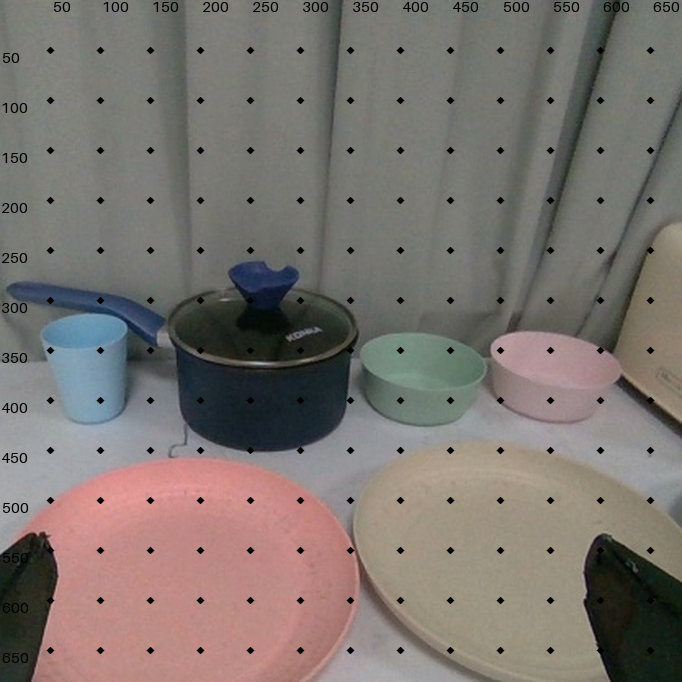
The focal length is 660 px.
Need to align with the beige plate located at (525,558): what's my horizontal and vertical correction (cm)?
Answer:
18.6 centimetres right, 25.1 centimetres down
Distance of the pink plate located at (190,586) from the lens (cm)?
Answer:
43.6 centimetres
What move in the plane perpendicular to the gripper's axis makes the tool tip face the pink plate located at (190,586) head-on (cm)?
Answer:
4.6 centimetres left, 25.6 centimetres down
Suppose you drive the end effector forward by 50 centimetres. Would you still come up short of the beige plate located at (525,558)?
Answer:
no
